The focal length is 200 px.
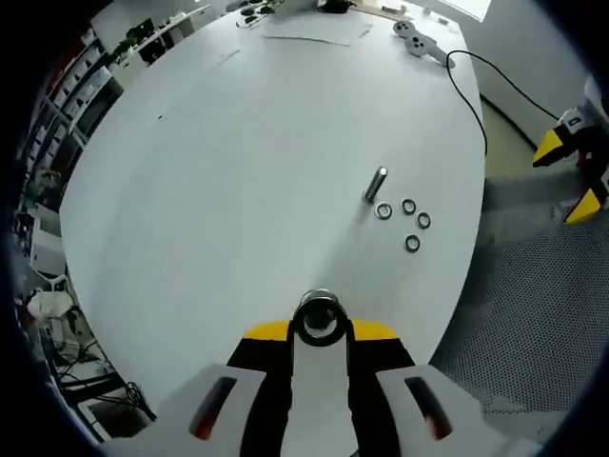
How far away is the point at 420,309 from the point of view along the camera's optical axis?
188 millimetres

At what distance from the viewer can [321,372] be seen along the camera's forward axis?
176 millimetres

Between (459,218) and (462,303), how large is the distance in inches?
4.26

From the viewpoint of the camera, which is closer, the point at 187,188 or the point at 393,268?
the point at 393,268

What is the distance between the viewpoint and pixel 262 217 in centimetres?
21.5

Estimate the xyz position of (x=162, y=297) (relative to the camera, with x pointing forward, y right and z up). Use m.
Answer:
(0.195, -0.203, -0.086)

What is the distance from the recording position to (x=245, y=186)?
0.224 m

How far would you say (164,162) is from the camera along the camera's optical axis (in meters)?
0.241

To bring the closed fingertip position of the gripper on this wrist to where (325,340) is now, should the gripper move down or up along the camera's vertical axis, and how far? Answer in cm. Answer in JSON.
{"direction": "down", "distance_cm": 2.1}

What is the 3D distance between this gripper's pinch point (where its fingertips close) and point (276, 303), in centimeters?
8.3

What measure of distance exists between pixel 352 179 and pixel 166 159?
292 millimetres

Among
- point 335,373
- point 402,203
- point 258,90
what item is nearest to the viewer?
point 335,373

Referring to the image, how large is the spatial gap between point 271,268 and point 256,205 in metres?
0.073

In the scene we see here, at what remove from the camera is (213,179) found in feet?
0.749

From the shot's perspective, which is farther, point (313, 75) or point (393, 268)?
point (313, 75)

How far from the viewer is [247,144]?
0.239 meters

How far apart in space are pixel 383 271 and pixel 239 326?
0.537 feet

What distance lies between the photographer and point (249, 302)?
0.638 feet

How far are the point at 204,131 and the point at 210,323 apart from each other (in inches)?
10.72

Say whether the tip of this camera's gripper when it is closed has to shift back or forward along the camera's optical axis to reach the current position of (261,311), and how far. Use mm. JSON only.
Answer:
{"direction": "forward", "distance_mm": 68}

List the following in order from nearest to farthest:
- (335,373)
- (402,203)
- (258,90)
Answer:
(335,373)
(402,203)
(258,90)

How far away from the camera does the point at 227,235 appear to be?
211mm

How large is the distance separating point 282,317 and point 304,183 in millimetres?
147

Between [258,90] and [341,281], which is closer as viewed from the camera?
[341,281]

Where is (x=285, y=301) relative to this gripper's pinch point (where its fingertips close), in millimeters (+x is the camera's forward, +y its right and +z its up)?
(70, -30, -20)

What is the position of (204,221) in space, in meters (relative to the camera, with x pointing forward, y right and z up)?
(0.216, -0.137, 0.013)

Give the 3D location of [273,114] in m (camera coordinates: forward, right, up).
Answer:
(0.250, -0.063, 0.168)
